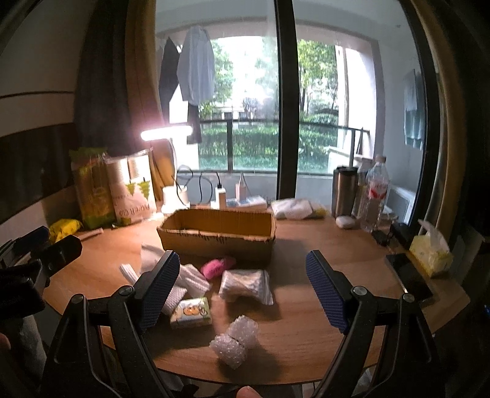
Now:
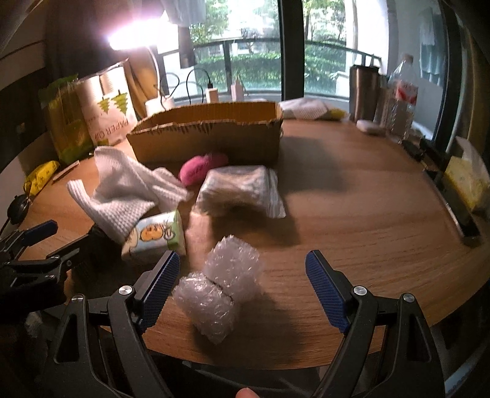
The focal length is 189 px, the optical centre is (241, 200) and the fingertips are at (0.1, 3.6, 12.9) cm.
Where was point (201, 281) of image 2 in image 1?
[227, 337]
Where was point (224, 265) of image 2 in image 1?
[240, 330]
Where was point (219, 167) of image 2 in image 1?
[231, 268]
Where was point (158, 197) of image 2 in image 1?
[189, 286]
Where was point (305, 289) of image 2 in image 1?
[283, 343]
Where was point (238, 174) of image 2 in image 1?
[244, 276]
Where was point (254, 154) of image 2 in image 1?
[254, 257]
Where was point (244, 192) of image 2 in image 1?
[248, 289]
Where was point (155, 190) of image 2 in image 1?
[187, 281]
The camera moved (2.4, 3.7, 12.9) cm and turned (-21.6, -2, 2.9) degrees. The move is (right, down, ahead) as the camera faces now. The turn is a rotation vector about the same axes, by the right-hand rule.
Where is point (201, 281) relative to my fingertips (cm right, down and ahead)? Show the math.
In image 1: (227, 337)
Lens distortion: large, but it mostly cancels out here
Corrected for the turn = (227, 337) rotated by (21.6, 2, -2.9) degrees = (240, 248)
Disparity in x = 240 - 201 = 39 px
Pixels from centre = 240 - 241 = -1 px
Depth = (focal length × move right - pixels from centre × move ahead) / disparity = (189 × 2.4 - (-1) × 12.9) / 39 = (453.6 - (-12.9)) / 39 = 466.5 / 39 = 12.0 cm
Right of the camera ≈ -2.8 cm
Down from the camera ≈ 5.6 cm
Offset = (right, down, depth) - fingertips = (-2.8, 5.6, 12.0) - (0.1, 3.6, 12.9) = (-2.9, 2.0, -0.9) cm
Between the fingers? maybe
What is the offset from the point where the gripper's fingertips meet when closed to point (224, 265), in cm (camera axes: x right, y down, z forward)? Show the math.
In image 1: (240, 330)
Lens distortion: large, but it mostly cancels out here
Corrected for the turn = (240, 330) rotated by (21.6, 2, -2.9) degrees = (250, 243)
Disparity in x = 250 - 224 = 26 px
Pixels from centre = 250 - 241 = 9 px
Depth = (focal length × move right - pixels from centre × move ahead) / disparity = (189 × 2.4 - 9 × 12.9) / 26 = (453.6 - 116.1) / 26 = 337.5 / 26 = 13.0 cm
Right of the camera ≈ -1.2 cm
Down from the camera ≈ 4.7 cm
Offset = (right, down, depth) - fingertips = (-1.2, 4.7, 13.0) - (0.1, 3.6, 12.9) = (-1.3, 1.1, 0.1) cm
Between the fingers? maybe
